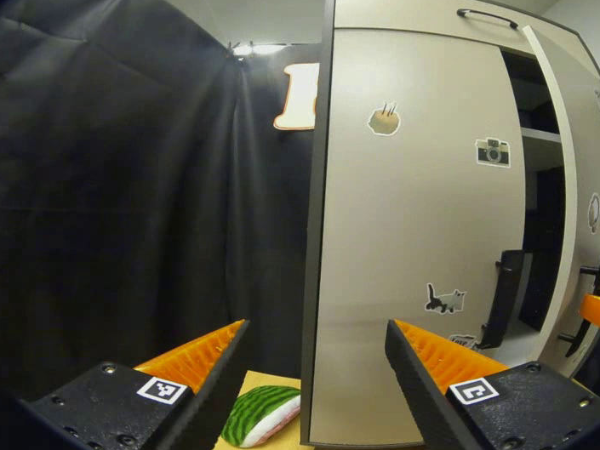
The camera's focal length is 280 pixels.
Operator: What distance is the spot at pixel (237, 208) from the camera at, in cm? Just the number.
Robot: 88.6
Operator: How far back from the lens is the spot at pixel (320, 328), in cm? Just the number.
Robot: 31.4
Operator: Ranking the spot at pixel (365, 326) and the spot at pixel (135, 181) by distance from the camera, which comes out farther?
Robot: spot at pixel (135, 181)
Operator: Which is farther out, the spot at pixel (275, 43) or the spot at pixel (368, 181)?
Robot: spot at pixel (275, 43)
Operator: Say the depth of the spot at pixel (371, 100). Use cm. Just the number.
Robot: 28.6
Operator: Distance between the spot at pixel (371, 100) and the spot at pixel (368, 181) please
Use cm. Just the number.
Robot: 11.4
